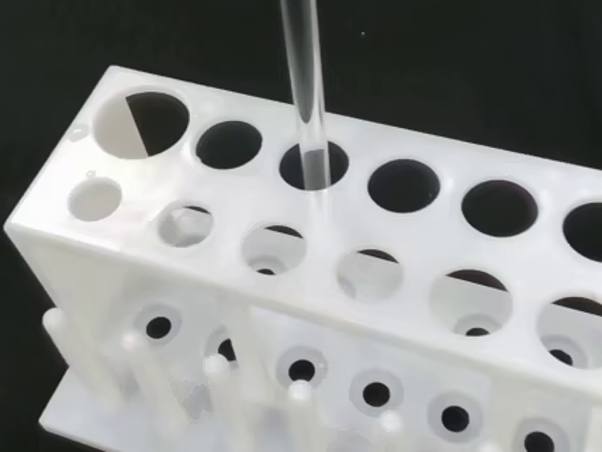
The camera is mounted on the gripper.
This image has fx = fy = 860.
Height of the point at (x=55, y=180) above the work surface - 8.7 centimetres
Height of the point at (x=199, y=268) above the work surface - 8.8 centimetres
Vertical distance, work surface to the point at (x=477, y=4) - 0.0 centimetres
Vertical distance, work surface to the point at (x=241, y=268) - 8.8 centimetres
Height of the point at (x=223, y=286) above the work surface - 8.8 centimetres
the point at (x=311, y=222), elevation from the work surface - 8.8 centimetres
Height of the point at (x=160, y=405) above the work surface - 3.0 centimetres
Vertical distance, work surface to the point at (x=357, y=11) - 0.0 centimetres
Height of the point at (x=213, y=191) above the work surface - 8.8 centimetres
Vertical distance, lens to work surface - 29.2 centimetres
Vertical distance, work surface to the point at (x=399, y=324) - 8.9 centimetres
